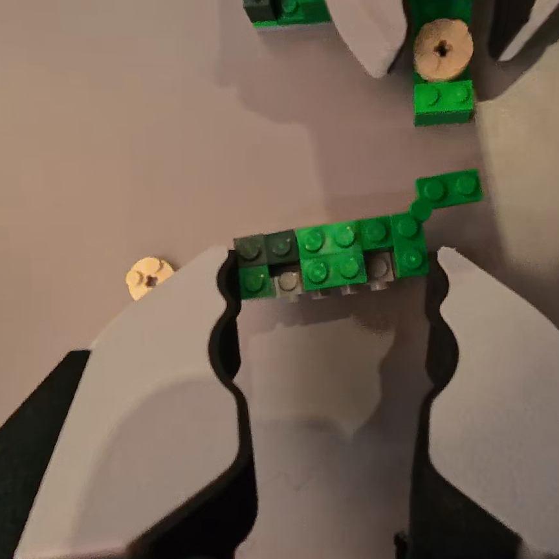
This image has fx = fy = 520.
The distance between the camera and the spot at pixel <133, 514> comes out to 2.6 inches.
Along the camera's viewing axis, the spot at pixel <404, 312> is 6.2 inches out.
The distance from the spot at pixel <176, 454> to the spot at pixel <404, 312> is 3.9 inches.
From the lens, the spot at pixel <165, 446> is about 3.0 inches away.
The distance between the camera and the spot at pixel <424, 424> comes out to 3.0 inches.
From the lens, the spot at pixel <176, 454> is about 2.9 inches away.
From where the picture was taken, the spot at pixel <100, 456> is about 3.0 inches away.
